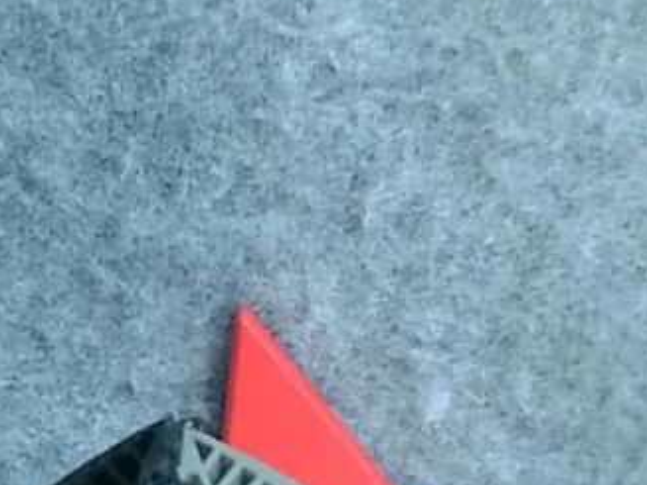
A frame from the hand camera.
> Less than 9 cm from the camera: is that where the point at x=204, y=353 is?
Nope.
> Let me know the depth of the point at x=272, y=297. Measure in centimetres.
Approx. 15 cm.
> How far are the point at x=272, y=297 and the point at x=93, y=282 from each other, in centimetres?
Approx. 3 cm.
